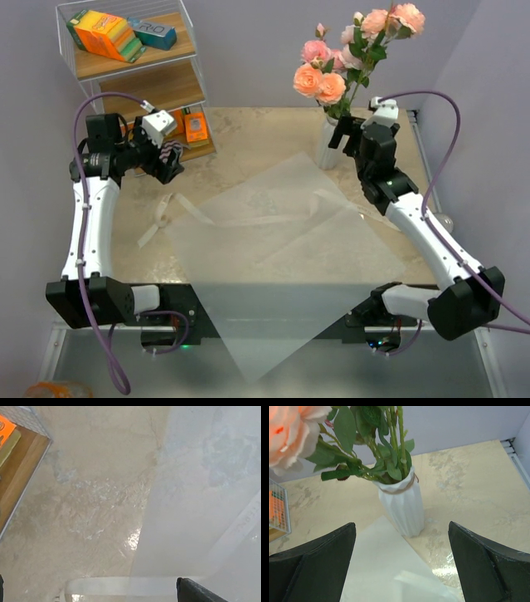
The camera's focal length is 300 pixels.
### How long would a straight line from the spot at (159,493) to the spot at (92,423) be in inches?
5.7

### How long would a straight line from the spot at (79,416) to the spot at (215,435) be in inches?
7.9

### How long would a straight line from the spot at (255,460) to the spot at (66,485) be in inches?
10.5

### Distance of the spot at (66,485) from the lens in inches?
17.0

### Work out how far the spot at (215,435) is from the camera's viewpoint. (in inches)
17.6

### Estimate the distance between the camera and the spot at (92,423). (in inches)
17.9

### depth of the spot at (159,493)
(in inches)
16.8

